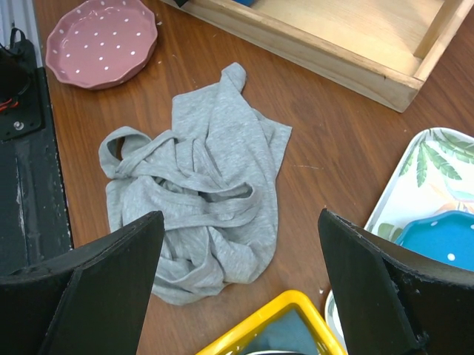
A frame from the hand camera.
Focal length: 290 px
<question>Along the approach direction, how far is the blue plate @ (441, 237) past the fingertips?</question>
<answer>8.2 centimetres</answer>
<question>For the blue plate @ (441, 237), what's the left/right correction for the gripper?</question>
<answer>right by 23.0 centimetres</answer>
